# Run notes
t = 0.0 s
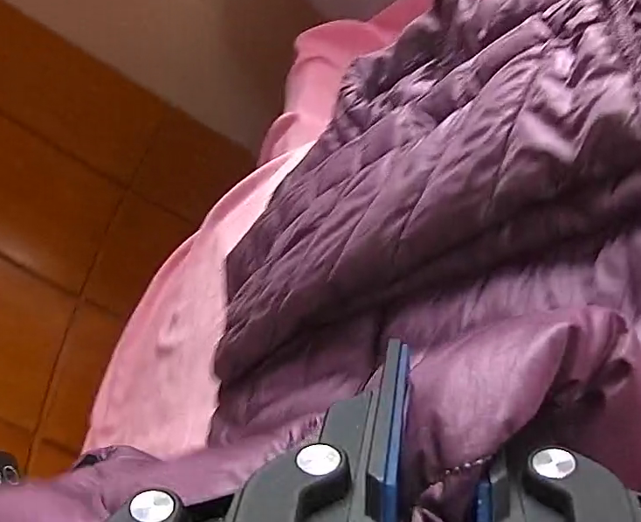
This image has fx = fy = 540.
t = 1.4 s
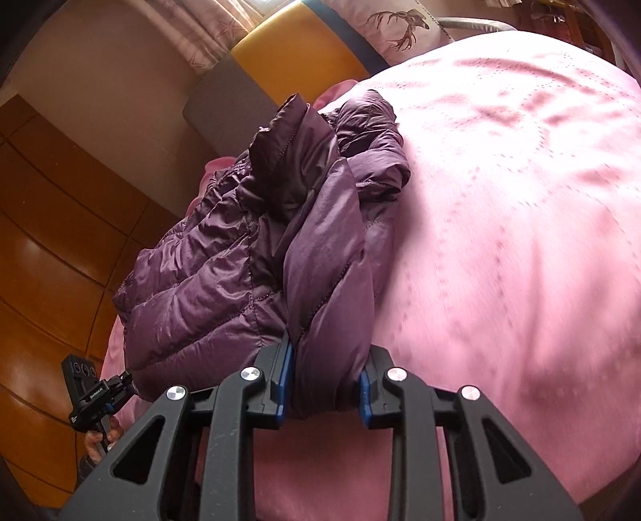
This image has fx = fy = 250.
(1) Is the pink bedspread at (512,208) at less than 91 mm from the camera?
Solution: no
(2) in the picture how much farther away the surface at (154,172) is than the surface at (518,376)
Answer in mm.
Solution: 1276
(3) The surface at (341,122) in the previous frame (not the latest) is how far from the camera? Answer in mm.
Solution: 490
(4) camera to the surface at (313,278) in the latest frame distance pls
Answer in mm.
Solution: 103
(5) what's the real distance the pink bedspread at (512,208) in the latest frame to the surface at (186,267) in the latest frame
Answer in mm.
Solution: 263
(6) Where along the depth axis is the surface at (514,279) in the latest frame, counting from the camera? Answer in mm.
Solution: 107
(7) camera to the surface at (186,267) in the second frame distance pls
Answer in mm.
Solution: 201
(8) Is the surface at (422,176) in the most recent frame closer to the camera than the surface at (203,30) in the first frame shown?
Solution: yes
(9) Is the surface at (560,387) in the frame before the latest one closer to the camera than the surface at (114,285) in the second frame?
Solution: yes
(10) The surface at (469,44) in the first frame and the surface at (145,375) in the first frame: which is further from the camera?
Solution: surface at (145,375) in the first frame
